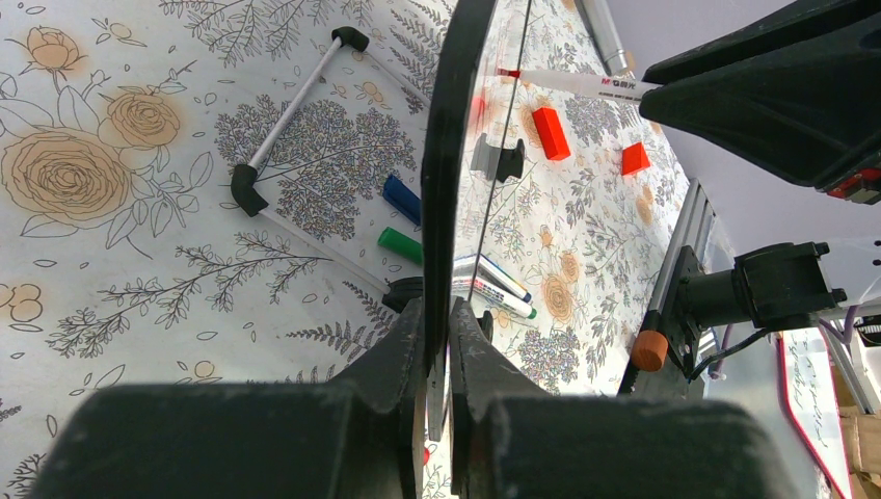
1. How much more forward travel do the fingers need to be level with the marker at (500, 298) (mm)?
98 mm.
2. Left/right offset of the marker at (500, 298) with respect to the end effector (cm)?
Right 4.3 cm.
